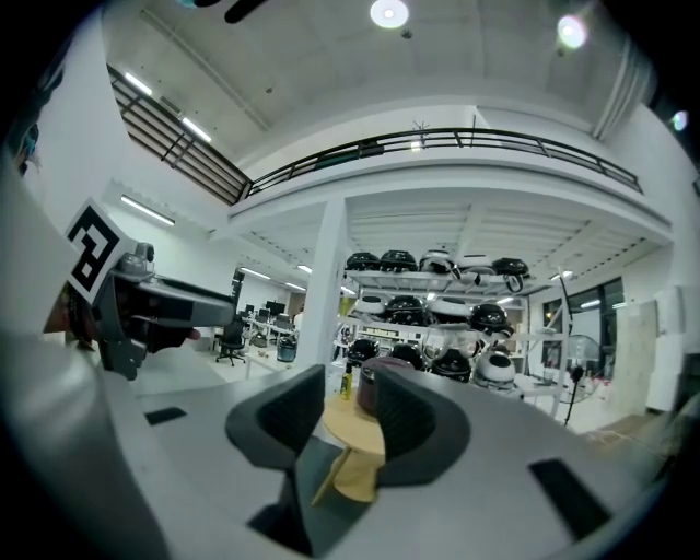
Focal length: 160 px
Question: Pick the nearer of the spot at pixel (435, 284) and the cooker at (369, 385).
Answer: cooker at (369, 385)

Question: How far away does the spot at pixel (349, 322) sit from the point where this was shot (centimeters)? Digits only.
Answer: 135.8

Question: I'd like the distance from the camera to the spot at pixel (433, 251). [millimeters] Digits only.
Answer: 1296

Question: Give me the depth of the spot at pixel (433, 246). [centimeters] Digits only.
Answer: 266.8

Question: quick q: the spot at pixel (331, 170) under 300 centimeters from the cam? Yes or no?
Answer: yes

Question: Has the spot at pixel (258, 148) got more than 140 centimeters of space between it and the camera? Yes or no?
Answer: yes

